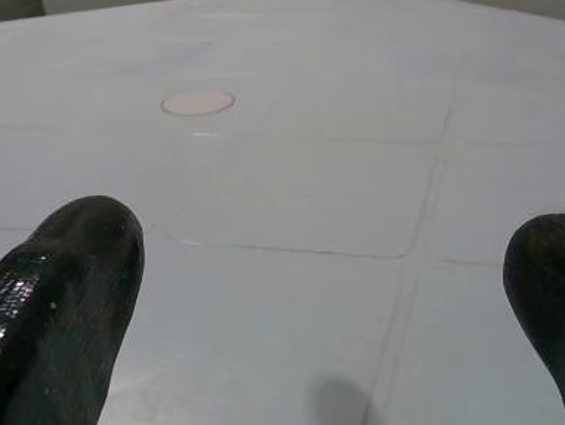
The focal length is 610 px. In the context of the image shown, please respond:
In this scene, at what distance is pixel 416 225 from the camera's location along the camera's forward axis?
0.260 meters

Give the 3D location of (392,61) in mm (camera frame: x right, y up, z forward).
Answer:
(88, 122, 474)

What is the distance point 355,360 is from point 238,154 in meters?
0.166

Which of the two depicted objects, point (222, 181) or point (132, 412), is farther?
point (222, 181)

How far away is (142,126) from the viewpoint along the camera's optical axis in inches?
14.73

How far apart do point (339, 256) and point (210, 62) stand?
0.977 ft

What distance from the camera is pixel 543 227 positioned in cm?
9.3

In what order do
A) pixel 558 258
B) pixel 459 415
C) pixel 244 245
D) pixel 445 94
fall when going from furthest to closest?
1. pixel 445 94
2. pixel 244 245
3. pixel 459 415
4. pixel 558 258

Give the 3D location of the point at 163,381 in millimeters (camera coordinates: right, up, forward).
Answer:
(-37, -52, 188)

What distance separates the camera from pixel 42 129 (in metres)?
0.375

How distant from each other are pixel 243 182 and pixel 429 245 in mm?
102

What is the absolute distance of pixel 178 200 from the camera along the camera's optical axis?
28.7cm

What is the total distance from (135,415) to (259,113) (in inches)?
9.65

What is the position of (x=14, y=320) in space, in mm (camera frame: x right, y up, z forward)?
(-29, -12, 65)

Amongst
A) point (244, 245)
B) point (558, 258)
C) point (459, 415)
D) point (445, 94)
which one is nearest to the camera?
point (558, 258)

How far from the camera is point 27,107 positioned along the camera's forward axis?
0.413 m

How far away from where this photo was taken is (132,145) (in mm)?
349

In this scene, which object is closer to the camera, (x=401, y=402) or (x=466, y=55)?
(x=401, y=402)

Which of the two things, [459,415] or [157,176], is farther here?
[157,176]

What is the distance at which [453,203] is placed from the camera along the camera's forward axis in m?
0.275

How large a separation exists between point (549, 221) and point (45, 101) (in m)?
0.401

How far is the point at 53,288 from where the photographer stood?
0.070 meters

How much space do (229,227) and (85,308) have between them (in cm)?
18.9
